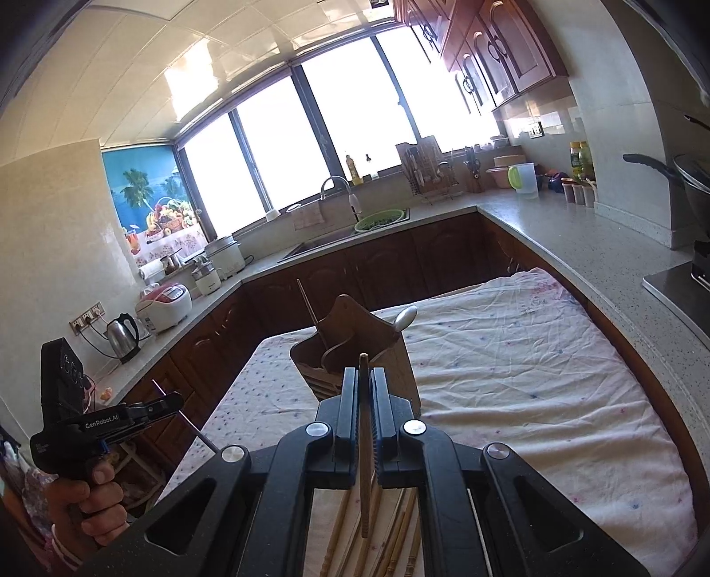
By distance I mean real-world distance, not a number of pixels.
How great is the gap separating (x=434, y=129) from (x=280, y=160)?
1.223m

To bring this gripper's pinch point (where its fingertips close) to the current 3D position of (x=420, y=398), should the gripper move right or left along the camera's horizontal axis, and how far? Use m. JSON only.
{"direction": "right", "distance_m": 0.087}

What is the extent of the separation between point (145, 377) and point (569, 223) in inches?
63.72

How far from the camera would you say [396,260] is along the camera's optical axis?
1390 millimetres

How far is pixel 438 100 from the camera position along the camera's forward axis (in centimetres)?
152.1

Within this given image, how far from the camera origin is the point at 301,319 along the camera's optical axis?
166.3cm

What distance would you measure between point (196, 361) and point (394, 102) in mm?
2092

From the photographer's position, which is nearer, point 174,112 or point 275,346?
point 275,346

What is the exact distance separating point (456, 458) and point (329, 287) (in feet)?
4.867

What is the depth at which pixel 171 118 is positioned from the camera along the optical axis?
1477mm

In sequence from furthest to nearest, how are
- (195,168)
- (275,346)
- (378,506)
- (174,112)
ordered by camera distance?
(195,168) > (174,112) > (275,346) > (378,506)

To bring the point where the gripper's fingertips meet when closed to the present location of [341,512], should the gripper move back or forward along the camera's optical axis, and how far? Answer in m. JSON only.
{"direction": "forward", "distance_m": 0.123}

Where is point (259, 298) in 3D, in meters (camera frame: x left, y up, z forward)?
(0.636, 0.040, 1.645)

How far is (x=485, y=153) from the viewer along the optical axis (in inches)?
56.50

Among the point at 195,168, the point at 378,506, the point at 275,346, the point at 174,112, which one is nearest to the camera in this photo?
the point at 378,506

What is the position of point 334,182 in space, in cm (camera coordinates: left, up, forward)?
(19.1, 88.6, 183.3)

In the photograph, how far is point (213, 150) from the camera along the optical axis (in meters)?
1.914

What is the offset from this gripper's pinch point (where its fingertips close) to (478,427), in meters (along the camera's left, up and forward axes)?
(-0.148, -0.119, 0.169)

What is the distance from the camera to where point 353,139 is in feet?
5.797

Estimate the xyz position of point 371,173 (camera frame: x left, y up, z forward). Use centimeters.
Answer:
(-7.3, 92.1, 176.9)

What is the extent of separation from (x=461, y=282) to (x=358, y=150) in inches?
48.65

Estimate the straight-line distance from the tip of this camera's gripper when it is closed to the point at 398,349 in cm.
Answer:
18.4

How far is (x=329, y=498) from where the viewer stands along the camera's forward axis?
27.7cm

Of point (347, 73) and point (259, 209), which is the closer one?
point (347, 73)

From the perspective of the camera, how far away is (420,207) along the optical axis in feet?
5.096

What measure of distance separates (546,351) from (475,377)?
0.125m

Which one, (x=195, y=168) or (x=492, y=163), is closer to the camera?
(x=492, y=163)
